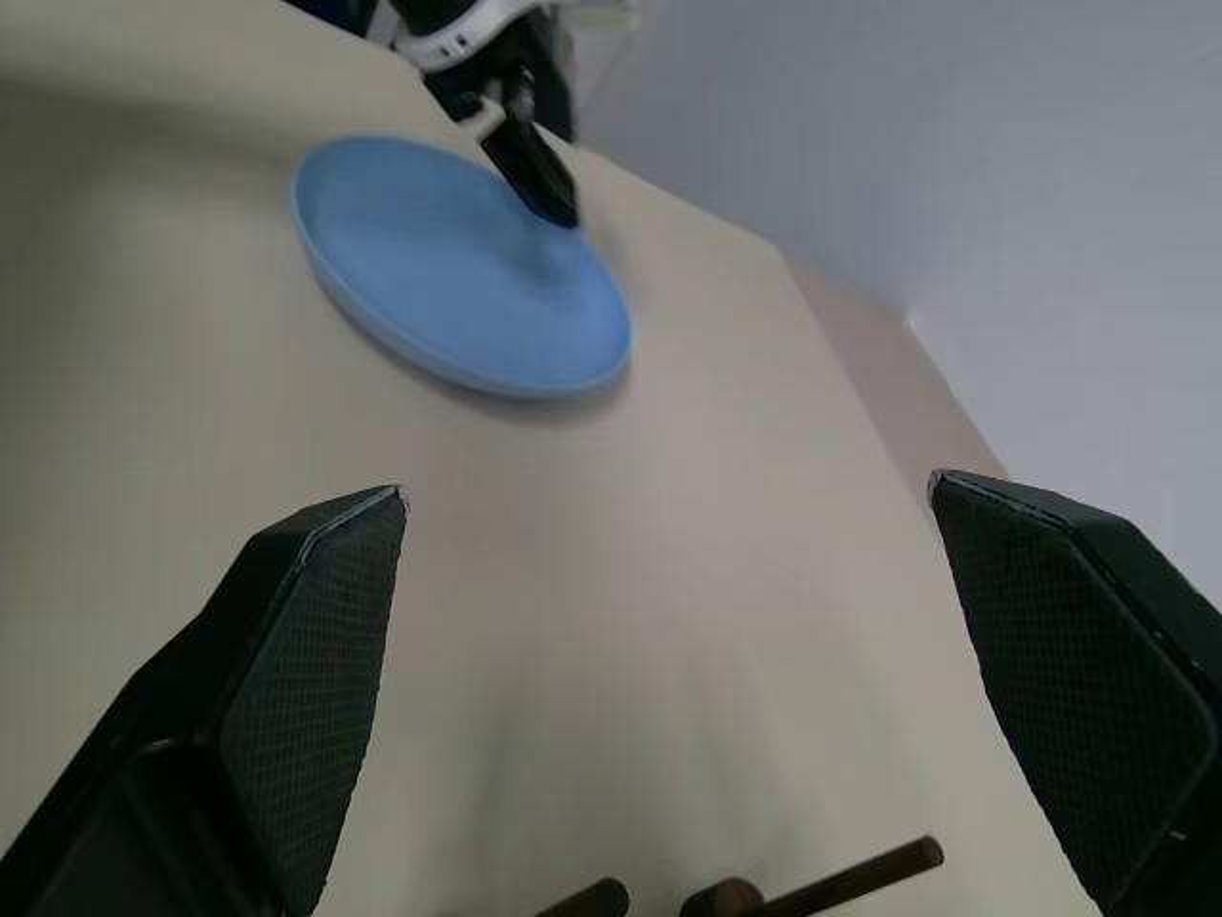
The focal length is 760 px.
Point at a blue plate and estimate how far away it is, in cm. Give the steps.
Location: (493, 297)
Edge pixels: (301, 162), (610, 378)
Apparent span = √((610 − 301)² + (378 − 162)²) = 377 px
Physical span ≈ 18.9 cm
Distance from the camera = focal length × physical span ÷ apparent span = 760 × 18.9 ÷ 377 = 38.1 cm
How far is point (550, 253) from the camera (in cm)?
46.1
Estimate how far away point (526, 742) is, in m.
0.253
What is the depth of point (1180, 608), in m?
0.064
